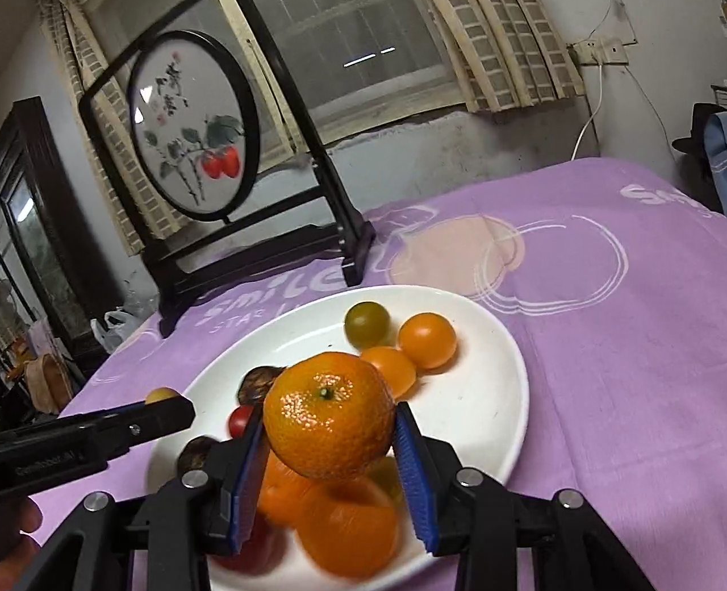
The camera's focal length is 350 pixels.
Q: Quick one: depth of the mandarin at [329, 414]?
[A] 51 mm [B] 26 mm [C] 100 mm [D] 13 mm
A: C
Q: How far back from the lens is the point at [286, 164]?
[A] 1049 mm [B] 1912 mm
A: A
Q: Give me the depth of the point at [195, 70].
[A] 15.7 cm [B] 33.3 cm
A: B
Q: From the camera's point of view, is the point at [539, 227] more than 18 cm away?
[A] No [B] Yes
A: B
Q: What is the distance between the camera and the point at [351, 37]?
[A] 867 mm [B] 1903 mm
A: A
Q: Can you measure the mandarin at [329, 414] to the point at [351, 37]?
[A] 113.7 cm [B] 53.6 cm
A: A
